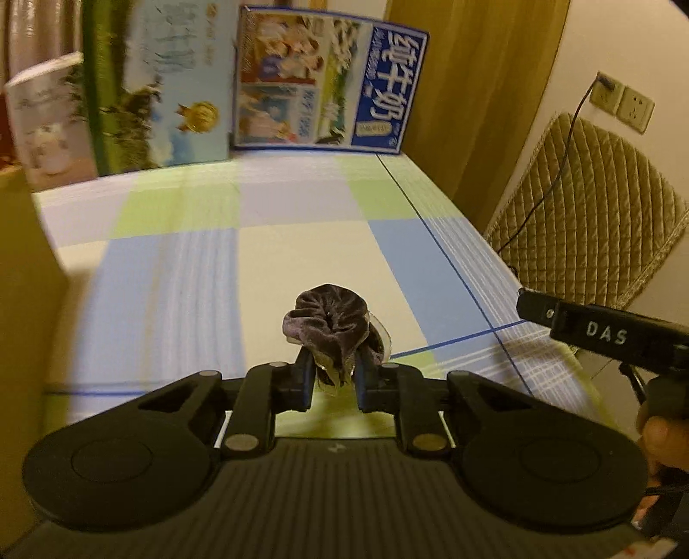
the spot at pixel x=503, y=425 distance from viewpoint - 6 cm.
the spot at pixel x=456, y=118 distance from viewpoint - 62 cm.
the spot at pixel x=321, y=352 distance from viewpoint - 13 cm.
the spot at pixel x=448, y=263 distance from viewpoint - 34 cm.
